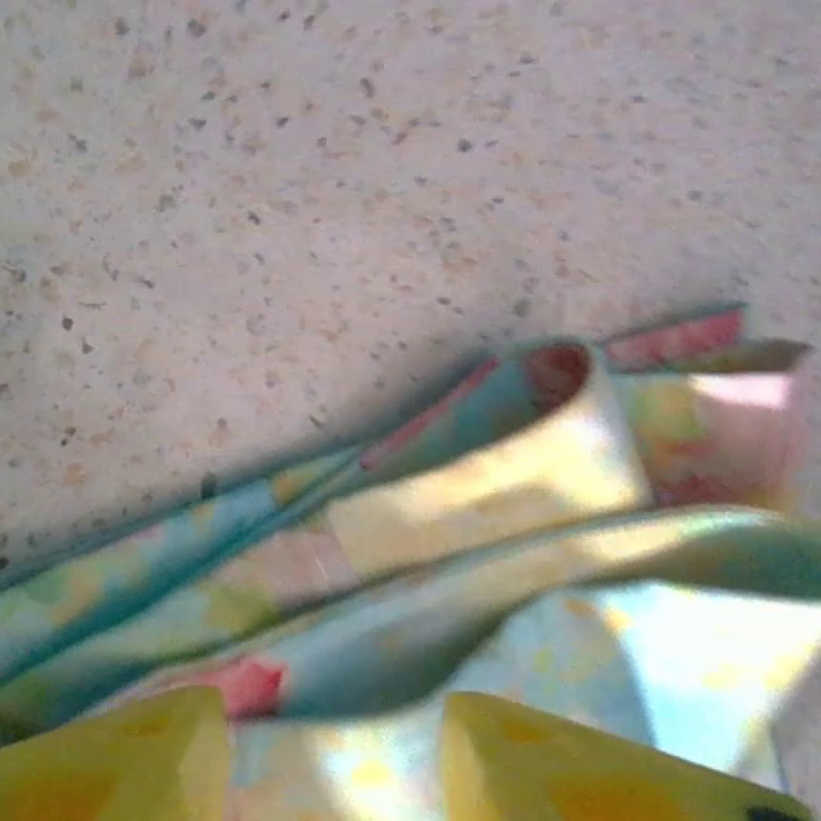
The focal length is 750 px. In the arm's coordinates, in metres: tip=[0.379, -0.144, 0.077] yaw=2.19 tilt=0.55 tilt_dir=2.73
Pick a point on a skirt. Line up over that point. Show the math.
Skirt: pixel (512, 480)
Spot straight below the gripper: (201, 591)
Error right in the picture ≈ 0.062 m
Error up in the picture ≈ 0.018 m
Picture right, in the arm's axes = (cos(yaw), sin(yaw)) = (cos(2.19), sin(2.19)) = (-0.580, 0.814)
Picture up, in the arm's axes = (-sin(yaw), cos(yaw)) = (-0.814, -0.580)
Move = error right * picture right + error up * picture up = 0.062 * (-0.580, 0.814) + 0.018 * (-0.814, -0.580) = (-0.051, 0.040) m
Target = tip + move = (0.379, -0.144) + (-0.051, 0.040) = (0.328, -0.104) m
Length of the move = sqrt((-0.051)^2 + 0.040^2) = 0.065 m
Lined up before the move (within 0.02 m)? 0.065 >= 0.02, so no
